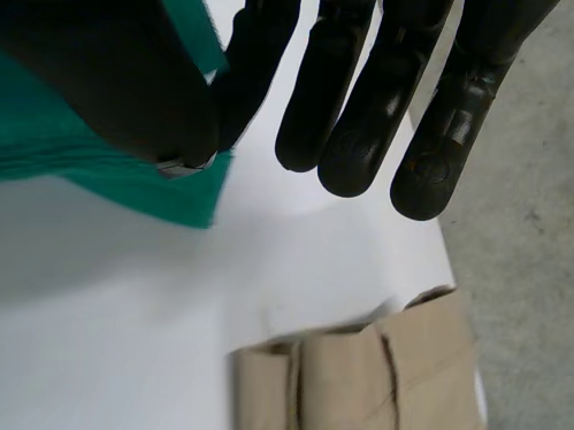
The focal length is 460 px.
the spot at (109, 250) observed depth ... 0.19 metres
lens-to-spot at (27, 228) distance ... 0.16 metres
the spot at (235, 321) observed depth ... 0.24 metres
